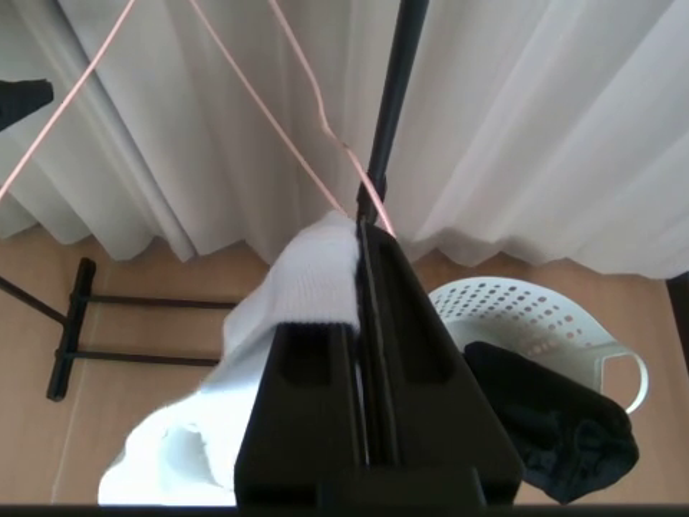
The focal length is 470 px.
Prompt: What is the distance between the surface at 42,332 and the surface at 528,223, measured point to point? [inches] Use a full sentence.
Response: Between the surface at 42,332 and the surface at 528,223, the distance is 53.0 in.

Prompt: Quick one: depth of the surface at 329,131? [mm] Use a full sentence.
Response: In this image, the depth of the surface at 329,131 is roughly 830 mm.

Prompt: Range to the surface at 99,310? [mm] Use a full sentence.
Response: The range from the camera to the surface at 99,310 is 1292 mm.

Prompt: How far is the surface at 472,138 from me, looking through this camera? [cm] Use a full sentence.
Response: The z-distance from the camera to the surface at 472,138 is 83.4 cm.

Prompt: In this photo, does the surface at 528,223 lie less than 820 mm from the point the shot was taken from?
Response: no

